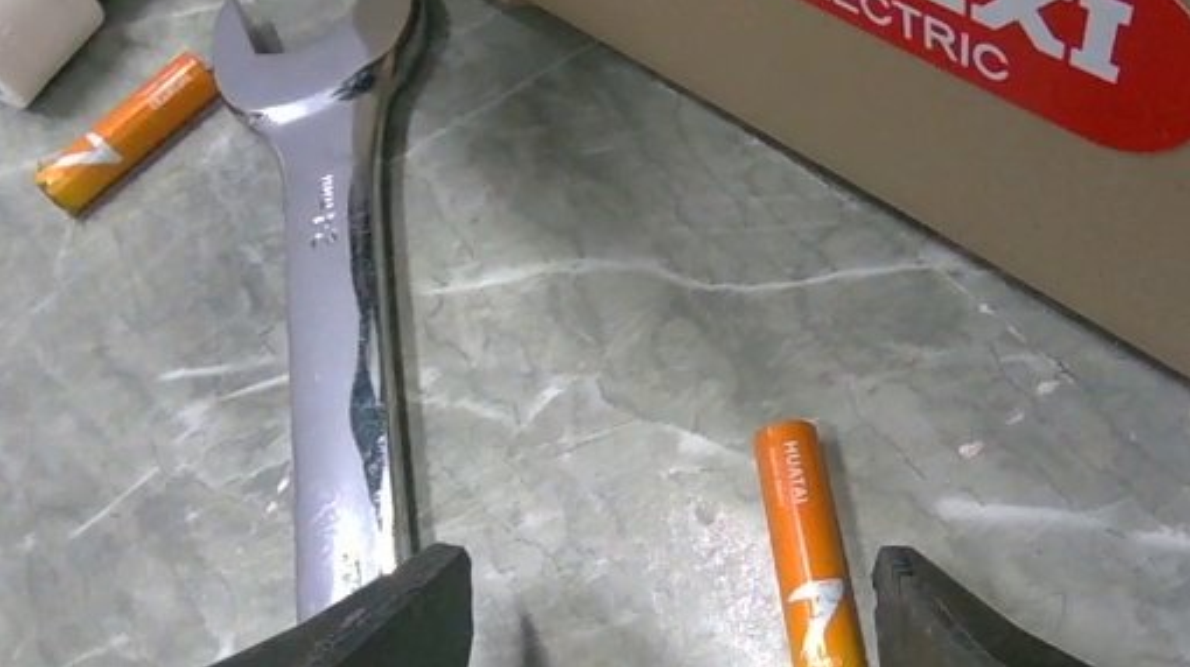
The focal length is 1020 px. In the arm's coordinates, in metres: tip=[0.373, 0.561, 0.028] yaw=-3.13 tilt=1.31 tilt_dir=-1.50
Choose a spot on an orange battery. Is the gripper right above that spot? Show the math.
Orange battery: pixel (815, 584)
Going straight down, the gripper lands at: (686, 591)
Offset right in the image ~ 0.021 m
Offset up in the image ~ -0.002 m
Image right, in the arm's axes = (cos(yaw), sin(yaw)) = (cos(-3.13), sin(-3.13)) = (-1.000, -0.012)
Image up, in the arm's axes = (-sin(yaw), cos(yaw)) = (0.012, -1.000)
Move = offset right * image right + offset up * image up = 0.021 * (-1.000, -0.012) + (-0.002) * (0.012, -1.000) = (-0.021, 0.002) m
Goal = tip + move = (0.373, 0.561) + (-0.021, 0.002) = (0.352, 0.563) m
Distance to move = sqrt((-0.021)**2 + 0.002**2) = 0.021 m
Lined up (within 0.02 m)? 0.021 >= 0.02, so no
